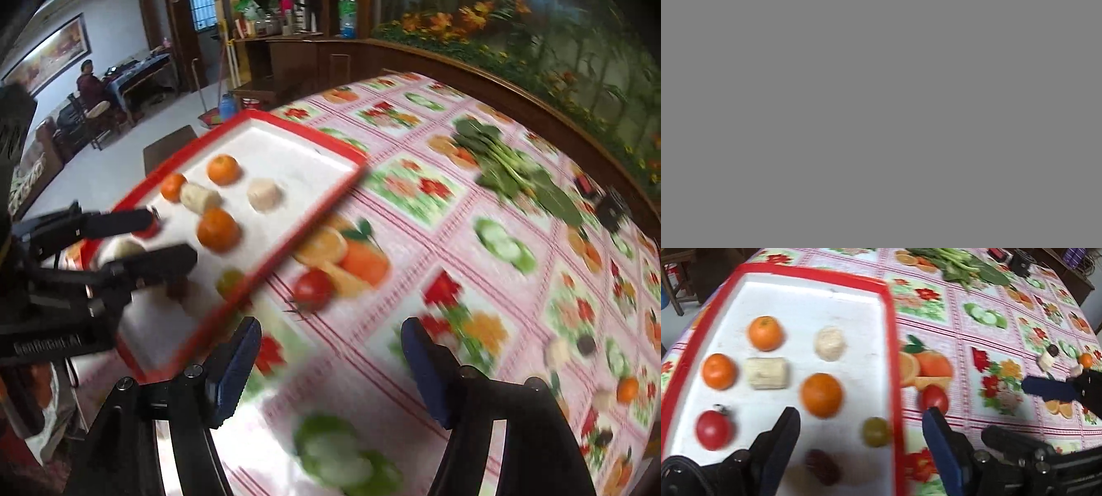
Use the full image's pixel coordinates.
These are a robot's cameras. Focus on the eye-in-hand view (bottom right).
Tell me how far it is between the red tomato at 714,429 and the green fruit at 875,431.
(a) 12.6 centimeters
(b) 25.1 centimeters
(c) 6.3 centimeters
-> (a) 12.6 centimeters
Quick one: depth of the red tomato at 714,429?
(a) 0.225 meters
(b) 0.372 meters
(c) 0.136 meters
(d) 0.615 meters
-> (c) 0.136 meters
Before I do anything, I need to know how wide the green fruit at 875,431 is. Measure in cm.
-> 2.5 centimeters
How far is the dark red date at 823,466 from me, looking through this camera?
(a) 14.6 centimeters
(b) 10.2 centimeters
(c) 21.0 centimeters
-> (a) 14.6 centimeters
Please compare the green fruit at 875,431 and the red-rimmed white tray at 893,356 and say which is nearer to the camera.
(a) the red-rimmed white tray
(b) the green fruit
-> (b) the green fruit
